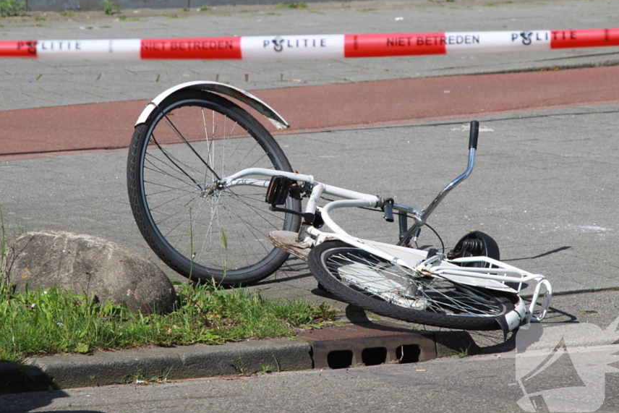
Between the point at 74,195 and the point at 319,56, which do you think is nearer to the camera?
the point at 74,195

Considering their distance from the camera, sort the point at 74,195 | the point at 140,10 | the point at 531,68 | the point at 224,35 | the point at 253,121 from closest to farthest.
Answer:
the point at 253,121 → the point at 74,195 → the point at 531,68 → the point at 224,35 → the point at 140,10

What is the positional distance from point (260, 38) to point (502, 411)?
9573mm

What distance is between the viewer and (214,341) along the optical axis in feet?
26.4

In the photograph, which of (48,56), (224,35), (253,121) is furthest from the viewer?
(224,35)

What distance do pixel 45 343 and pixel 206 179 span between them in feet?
6.71

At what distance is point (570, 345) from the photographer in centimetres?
846

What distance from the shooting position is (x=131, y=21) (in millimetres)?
33262

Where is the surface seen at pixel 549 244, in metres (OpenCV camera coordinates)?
(1.45, 0.23, 11.09)

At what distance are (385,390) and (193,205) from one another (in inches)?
122

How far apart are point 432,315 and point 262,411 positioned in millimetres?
1325

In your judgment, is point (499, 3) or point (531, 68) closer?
point (531, 68)

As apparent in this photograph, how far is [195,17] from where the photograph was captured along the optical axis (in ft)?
112

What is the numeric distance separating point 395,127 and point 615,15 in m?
13.9

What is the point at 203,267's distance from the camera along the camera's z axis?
931 centimetres

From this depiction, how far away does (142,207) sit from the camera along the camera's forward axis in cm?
887

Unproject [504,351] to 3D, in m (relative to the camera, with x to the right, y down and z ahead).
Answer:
(0.90, 0.67, 8.46)

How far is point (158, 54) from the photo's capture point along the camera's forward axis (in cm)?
1620

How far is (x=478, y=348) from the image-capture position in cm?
851

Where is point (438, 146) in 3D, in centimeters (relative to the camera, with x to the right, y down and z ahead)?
(117, -55, 1671)

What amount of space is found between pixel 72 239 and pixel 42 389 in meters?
1.51

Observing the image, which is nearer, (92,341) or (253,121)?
(92,341)

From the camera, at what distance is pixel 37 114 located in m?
19.8
